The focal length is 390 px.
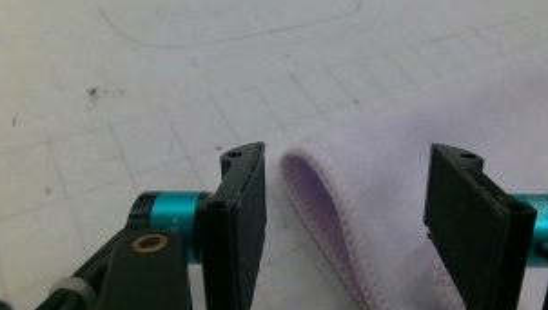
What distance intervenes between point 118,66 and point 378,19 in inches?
5.59

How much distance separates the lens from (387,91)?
18.4 cm

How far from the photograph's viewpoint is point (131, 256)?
6.4 centimetres

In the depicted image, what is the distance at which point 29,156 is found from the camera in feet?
0.434

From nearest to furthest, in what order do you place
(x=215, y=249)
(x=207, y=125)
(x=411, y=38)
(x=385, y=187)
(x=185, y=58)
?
(x=215, y=249), (x=385, y=187), (x=207, y=125), (x=185, y=58), (x=411, y=38)

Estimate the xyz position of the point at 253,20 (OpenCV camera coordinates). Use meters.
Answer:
(-0.010, -0.068, 0.199)

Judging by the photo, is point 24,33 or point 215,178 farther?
point 24,33

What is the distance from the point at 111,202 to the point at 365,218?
79 millimetres

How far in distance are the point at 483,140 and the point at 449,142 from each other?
2.2 centimetres

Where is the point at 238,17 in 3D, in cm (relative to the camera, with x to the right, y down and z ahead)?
(-1.7, -6.9, 19.9)

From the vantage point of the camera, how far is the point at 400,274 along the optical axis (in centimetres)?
10.1

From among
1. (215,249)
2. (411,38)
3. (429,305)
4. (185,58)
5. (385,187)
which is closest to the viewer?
(215,249)

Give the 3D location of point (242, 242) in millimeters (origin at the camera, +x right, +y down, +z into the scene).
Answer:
(-6, 16, 75)

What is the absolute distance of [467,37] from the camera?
9.03 inches

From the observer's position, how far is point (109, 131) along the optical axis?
0.144 m

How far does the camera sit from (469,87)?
7.44 inches

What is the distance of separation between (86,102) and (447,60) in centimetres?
17.8

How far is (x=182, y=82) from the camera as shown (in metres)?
0.165

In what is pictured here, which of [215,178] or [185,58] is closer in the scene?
[215,178]

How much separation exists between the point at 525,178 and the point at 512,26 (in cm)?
13.7

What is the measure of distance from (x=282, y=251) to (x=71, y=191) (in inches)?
2.69

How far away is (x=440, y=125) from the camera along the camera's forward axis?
16.9cm

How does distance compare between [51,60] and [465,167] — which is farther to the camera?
[51,60]
